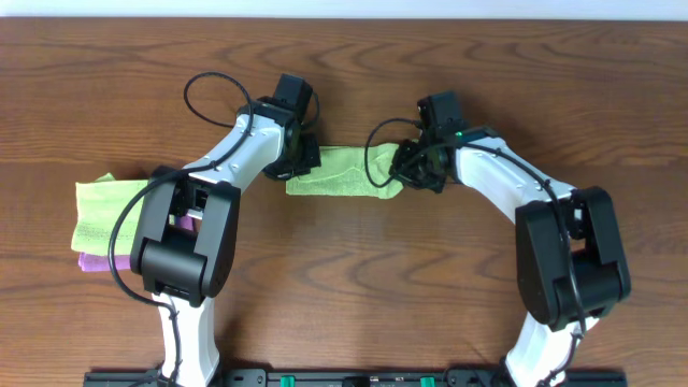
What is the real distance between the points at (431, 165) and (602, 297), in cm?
34.6
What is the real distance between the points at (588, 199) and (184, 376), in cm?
53.7
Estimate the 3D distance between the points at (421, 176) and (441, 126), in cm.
11.5
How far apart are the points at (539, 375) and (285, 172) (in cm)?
50.0
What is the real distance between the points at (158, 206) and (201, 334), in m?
0.195
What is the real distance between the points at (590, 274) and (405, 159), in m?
0.399
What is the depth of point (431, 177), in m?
0.807
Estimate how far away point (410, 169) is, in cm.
83.7
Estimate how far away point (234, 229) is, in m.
0.537
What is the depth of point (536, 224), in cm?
47.8
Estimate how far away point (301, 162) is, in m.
0.850
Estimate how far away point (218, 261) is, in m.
0.514
